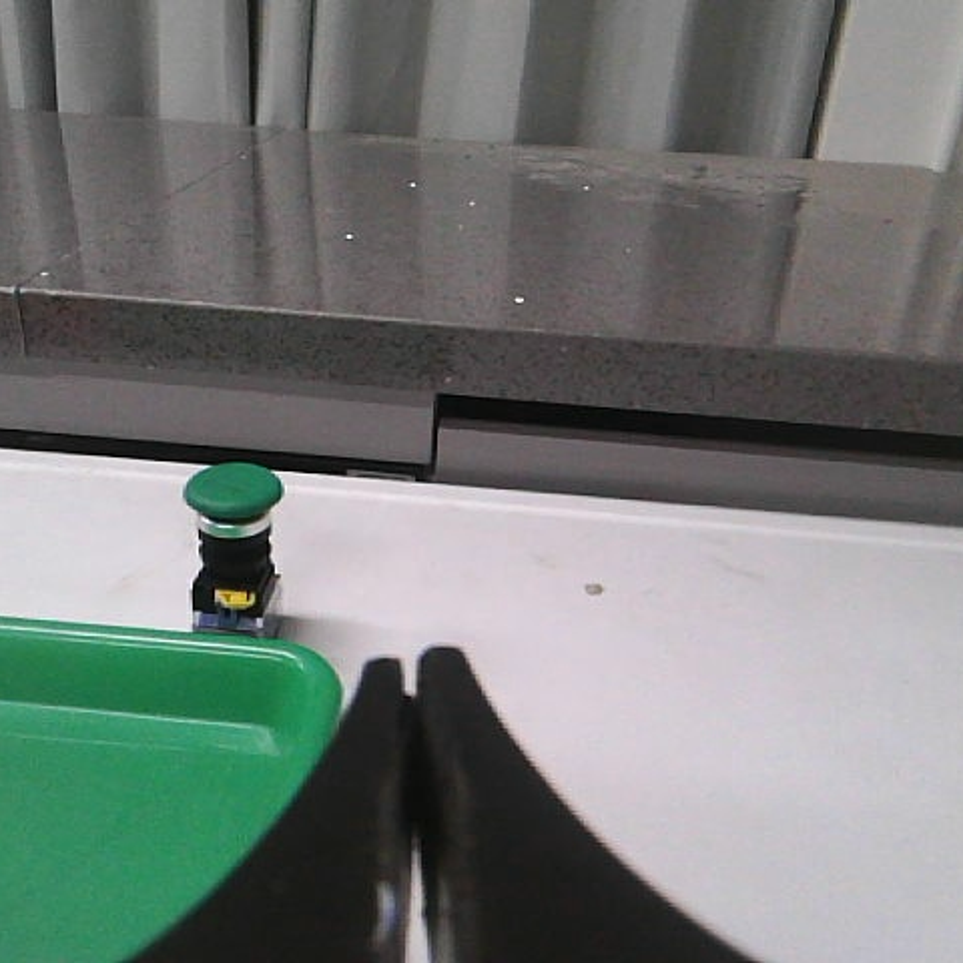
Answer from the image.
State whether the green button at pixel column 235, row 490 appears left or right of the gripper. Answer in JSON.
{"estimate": "left"}
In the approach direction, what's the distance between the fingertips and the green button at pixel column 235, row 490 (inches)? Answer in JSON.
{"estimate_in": 10}
